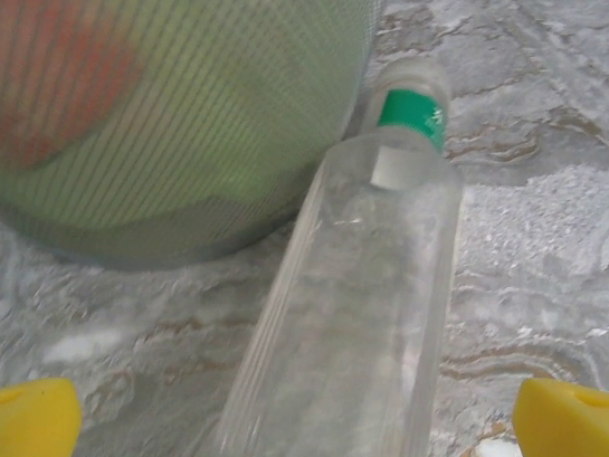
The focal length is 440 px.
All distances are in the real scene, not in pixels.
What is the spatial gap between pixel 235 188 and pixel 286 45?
0.061 metres

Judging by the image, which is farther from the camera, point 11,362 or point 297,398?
point 11,362

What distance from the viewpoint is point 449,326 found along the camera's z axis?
199mm

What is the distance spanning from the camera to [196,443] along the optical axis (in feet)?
0.556

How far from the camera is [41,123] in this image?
0.380 ft

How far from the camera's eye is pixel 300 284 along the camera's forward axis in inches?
5.79

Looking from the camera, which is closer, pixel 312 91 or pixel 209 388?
pixel 312 91

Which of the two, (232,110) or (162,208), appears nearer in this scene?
(232,110)

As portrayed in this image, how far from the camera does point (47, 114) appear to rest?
11.3 centimetres

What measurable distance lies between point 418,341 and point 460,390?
66mm

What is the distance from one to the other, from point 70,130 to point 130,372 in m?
0.109

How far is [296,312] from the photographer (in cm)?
14.1

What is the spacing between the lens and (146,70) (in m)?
0.107

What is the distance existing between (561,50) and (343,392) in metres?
0.287

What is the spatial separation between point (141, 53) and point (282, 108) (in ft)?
0.181

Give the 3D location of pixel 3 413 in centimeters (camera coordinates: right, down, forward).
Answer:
(-5.1, 3.1, 7.1)

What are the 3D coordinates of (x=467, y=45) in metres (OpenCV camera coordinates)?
(0.109, -0.122, 0.297)

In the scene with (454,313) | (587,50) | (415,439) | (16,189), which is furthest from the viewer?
(587,50)

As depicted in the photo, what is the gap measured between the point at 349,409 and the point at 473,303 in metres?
0.105

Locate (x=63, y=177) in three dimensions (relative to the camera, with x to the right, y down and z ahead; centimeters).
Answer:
(-7.8, -1.7, 13.8)

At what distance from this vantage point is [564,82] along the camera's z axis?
28.3 centimetres

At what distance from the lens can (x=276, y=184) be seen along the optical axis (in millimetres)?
188

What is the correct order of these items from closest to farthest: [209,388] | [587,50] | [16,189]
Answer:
[16,189] < [209,388] < [587,50]
